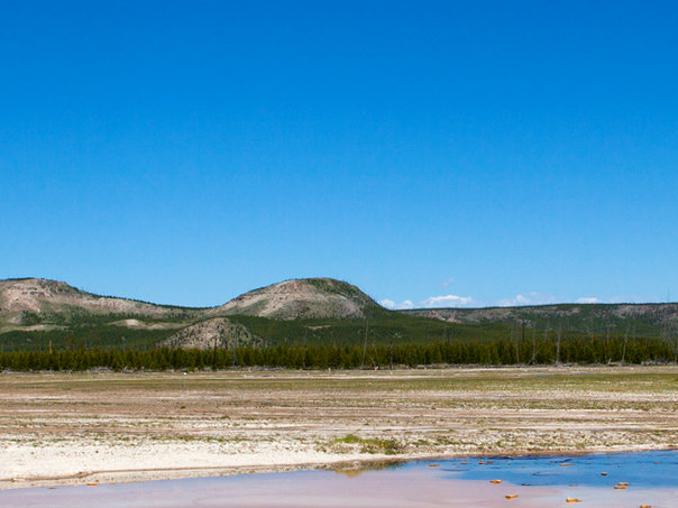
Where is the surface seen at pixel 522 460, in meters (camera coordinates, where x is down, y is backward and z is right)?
(7.65, -40.71, 6.83)

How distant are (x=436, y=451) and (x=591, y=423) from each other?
16.6 m

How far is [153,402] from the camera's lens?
3081 inches

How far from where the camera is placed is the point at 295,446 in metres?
44.3

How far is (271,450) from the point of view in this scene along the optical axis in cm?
4291

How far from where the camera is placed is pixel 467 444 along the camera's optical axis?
152 feet

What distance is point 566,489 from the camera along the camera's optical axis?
31.6m

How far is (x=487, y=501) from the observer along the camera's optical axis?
95.3 feet

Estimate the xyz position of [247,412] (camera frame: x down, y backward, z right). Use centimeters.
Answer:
(946, -6605, -538)

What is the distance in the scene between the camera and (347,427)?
179 feet

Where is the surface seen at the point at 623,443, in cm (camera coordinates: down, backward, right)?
(796, -4595, 1196)

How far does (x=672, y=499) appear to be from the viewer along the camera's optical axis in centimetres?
2903

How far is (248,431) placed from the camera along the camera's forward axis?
51.4 metres
